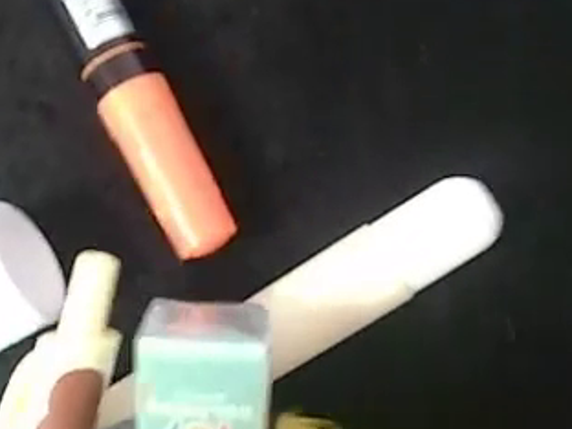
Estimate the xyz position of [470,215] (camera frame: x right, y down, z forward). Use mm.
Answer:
(28, 0, 131)

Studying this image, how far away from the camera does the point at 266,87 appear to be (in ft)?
0.453

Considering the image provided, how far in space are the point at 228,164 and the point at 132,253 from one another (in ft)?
0.074

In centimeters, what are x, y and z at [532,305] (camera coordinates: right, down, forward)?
(3.8, 1.4, 13.3)

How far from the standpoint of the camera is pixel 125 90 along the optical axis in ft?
0.424

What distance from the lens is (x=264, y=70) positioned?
0.453 ft

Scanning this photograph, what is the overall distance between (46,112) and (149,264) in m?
0.031

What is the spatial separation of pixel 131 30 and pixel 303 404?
0.068m

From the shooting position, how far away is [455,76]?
13.4 centimetres

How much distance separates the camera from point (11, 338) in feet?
0.430

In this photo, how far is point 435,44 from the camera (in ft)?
0.443

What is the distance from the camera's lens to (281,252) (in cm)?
13.9

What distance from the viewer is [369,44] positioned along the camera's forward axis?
5.38 inches

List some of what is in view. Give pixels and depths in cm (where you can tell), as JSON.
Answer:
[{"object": "yellowish stick", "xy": [79, 321], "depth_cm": 13.5}, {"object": "orange marker", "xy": [129, 92], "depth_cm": 12.9}, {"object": "small green-and-white eraser box", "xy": [200, 385]}, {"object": "cream pen", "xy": [373, 272], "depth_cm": 13.4}]

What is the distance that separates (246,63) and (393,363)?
0.055 meters
